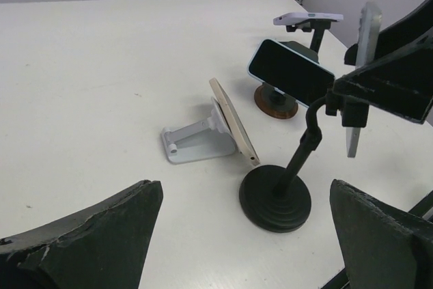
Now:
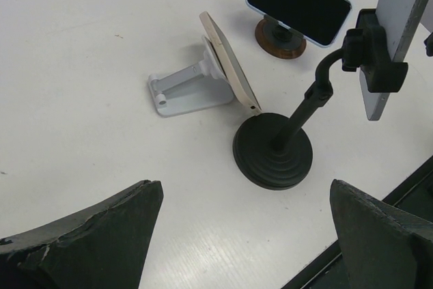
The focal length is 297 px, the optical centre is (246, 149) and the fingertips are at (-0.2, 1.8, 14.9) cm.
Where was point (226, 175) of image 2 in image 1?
[229, 219]
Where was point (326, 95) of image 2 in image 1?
[316, 138]
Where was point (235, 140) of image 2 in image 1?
[241, 188]
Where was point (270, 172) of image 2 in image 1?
[274, 215]
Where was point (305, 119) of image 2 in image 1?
[301, 165]
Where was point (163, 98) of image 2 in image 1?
[174, 147]
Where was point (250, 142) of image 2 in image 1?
[255, 189]
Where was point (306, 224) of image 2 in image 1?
[299, 265]
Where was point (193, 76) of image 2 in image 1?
[202, 130]
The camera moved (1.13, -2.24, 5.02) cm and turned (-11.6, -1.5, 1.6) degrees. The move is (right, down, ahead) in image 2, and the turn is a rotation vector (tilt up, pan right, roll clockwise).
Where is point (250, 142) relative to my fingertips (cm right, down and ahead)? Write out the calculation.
Match in image 1: (255, 189)
Lens distortion: small
Without the rotation = (255, 189) rotated by (11.6, 1.5, -1.6) degrees = (263, 128)
Disparity in y = 128 - 142 = -14 px
Pixels from centre = 128 - 149 = -21 px
Depth = (focal length · move down - pixels from centre · move ahead) / disparity = (297 · (-2.24) - (-21) · 5.02) / (-14) = (-665.28 - (-105.42)) / (-14) = -559.86 / (-14) = 40.0 cm
Right of the camera ≈ 0.7 cm
Down from the camera ≈ -1.0 cm
Offset = (right, down, depth) - fingertips = (0.7, -1.0, 40.0) - (-0.2, 1.8, 14.9) = (0.9, -2.8, 25.1) cm
If I closed now, would that point be between the fingertips? no
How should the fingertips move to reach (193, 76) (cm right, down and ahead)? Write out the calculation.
Match in image 1: (202, 130)
Lens distortion: small
Without the rotation = (202, 130) rotated by (11.6, 1.5, -1.6) degrees = (207, 69)
Disparity in x = 207 - 193 = 14 px
Pixels from centre = 207 - 246 = -39 px
Depth = (focal length · move right - pixels from centre · move ahead) / disparity = (297 · 1.13 - (-39) · 5.02) / 14 = (335.61 - (-195.78)) / 14 = 531.39 / 14 = 38.0 cm
Right of the camera = (x - centre x) · depth / focal length = (193 - 246) · 38.0 / 297 = -6.8 cm
Down from the camera = (y - centre y) · depth / focal length = (76 - 149) · 38.0 / 297 = -9.3 cm
Offset = (right, down, depth) - fingertips = (-6.8, -9.3, 38.0) - (-0.2, 1.8, 14.9) = (-6.6, -11.1, 23.1) cm
If I closed now, would that point be between the fingertips? no
